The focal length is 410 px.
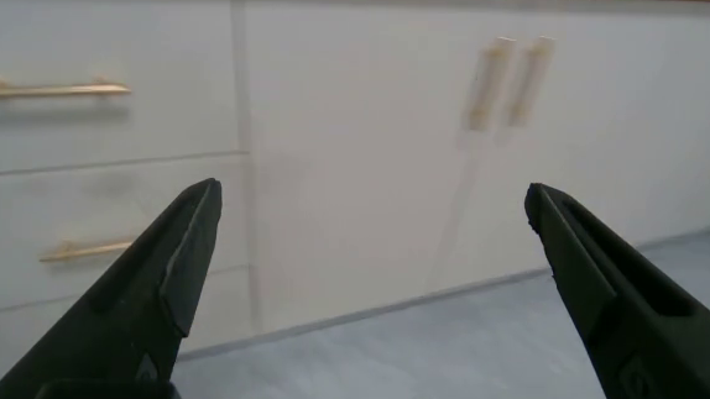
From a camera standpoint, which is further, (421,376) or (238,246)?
(421,376)

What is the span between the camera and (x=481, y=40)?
60.1 centimetres

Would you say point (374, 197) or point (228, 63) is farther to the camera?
point (374, 197)

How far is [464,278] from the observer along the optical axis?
3.416 ft

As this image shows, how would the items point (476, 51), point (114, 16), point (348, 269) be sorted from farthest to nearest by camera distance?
point (348, 269), point (476, 51), point (114, 16)

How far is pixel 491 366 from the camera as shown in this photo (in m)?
0.961

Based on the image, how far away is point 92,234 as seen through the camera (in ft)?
1.829

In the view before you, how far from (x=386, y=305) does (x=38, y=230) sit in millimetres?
731

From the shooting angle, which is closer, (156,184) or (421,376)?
(156,184)

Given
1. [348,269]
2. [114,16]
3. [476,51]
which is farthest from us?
[348,269]

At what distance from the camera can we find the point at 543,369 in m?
0.973

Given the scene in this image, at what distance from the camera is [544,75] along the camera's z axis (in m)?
0.684

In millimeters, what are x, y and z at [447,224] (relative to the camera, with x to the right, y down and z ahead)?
(196, 54, 876)

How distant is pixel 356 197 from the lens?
2.344 feet

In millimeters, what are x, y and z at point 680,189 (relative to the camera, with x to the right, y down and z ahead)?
(898, -27, 1128)

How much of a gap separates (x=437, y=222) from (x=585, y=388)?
549 millimetres

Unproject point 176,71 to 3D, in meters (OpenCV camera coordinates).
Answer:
(-0.212, -0.152, 0.474)

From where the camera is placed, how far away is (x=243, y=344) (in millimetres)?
908

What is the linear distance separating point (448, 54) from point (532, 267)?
29.38 inches

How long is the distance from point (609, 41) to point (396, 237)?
1.663 ft

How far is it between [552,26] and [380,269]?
55.4cm

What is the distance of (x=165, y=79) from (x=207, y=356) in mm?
653

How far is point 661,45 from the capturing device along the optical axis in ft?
2.398
